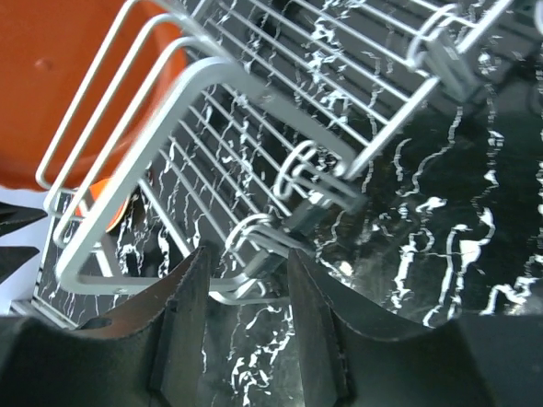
Counting only the direction the gripper points, the orange plate at 28,39 is ahead of the jaw tips by 132 mm.
Measured against the claw, the orange plate at 28,39 lies left.
